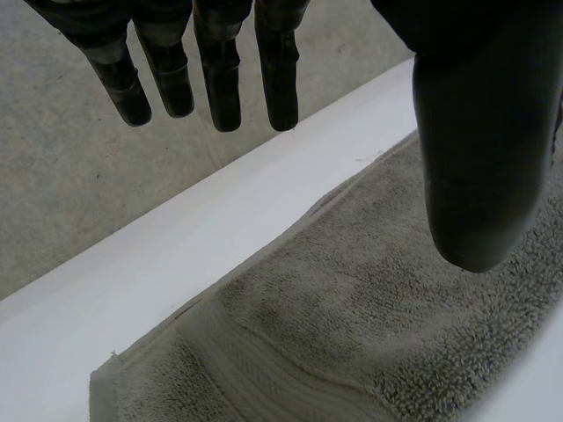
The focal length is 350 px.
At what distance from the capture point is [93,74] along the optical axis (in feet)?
1.873

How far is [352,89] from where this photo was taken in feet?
2.883

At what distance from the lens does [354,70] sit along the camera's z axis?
872 millimetres

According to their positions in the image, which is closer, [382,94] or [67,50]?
[67,50]

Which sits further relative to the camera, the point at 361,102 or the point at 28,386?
the point at 361,102

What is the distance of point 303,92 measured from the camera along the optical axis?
0.802 meters

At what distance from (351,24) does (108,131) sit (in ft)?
2.050

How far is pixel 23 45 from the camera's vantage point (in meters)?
0.517

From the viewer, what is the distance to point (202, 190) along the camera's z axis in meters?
0.643

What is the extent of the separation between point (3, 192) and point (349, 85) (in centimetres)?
75.1

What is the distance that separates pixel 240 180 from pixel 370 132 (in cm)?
23.5

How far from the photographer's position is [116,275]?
46.0 centimetres

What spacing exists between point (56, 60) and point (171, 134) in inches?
8.17

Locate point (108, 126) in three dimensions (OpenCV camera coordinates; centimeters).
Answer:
(-30.1, -15.2, 59.5)

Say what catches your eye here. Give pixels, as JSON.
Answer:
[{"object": "flat woven band", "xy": [255, 369]}]

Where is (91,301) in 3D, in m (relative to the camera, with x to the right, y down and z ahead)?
(-0.234, 0.108, 0.421)

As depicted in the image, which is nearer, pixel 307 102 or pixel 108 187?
pixel 108 187

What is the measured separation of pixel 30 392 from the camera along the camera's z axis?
311mm
